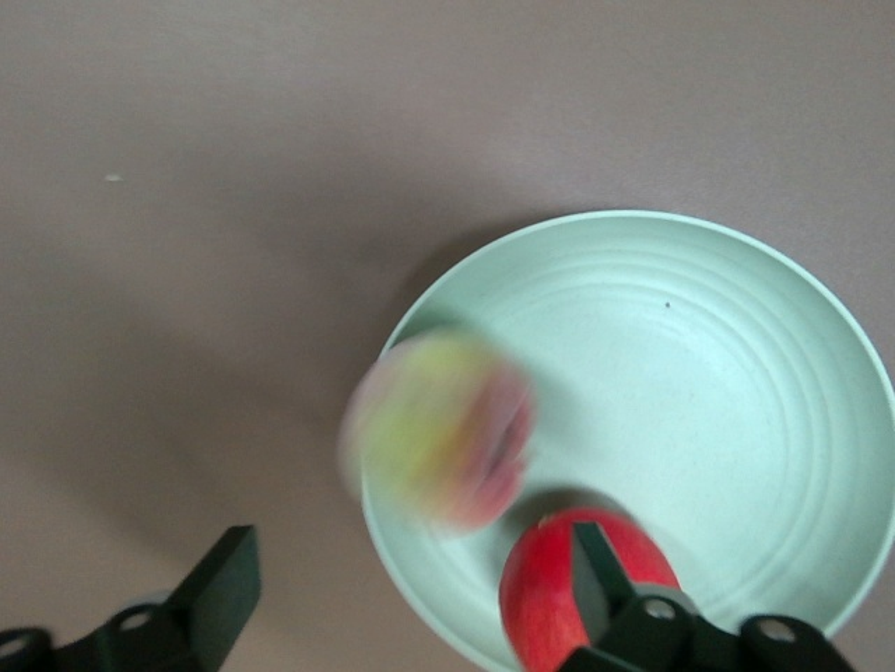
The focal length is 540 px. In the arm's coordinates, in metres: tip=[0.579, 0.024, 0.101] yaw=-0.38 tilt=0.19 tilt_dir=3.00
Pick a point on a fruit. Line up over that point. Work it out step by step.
Fruit: pixel (437, 423)
Spot straight below the gripper: (445, 469)
Offset right in the picture ≈ -0.004 m
Offset up in the picture ≈ 0.018 m
Picture right, in the arm's axes = (cos(yaw), sin(yaw)) = (cos(-0.38), sin(-0.38)) = (0.929, -0.371)
Picture up, in the arm's axes = (-sin(yaw), cos(yaw)) = (0.371, 0.929)
Move = offset right × picture right + offset up × picture up = -0.004 × (0.929, -0.371) + 0.018 × (0.371, 0.929) = (0.003, 0.018) m
Goal = tip + move = (0.579, 0.024) + (0.003, 0.018) = (0.582, 0.042) m
Distance to move = √(0.003² + 0.018²) = 0.018 m
Lined up before the move (within 0.02 m)? 0.018 < 0.02, so yes
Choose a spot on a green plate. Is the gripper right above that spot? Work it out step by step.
Green plate: pixel (716, 395)
Spot straight below the gripper: (445, 469)
Offset right in the picture ≈ 0.112 m
Offset up in the picture ≈ 0.022 m
Picture right, in the arm's axes = (cos(yaw), sin(yaw)) = (cos(-0.38), sin(-0.38)) = (0.929, -0.371)
Picture up, in the arm's axes = (-sin(yaw), cos(yaw)) = (0.371, 0.929)
Move = offset right × picture right + offset up × picture up = 0.112 × (0.929, -0.371) + 0.022 × (0.371, 0.929) = (0.112, -0.021) m
Goal = tip + move = (0.579, 0.024) + (0.112, -0.021) = (0.691, 0.003) m
Distance to move = √(0.112² + (-0.021)²) = 0.114 m
Lined up (within 0.02 m)? 0.114 ≥ 0.02, so no
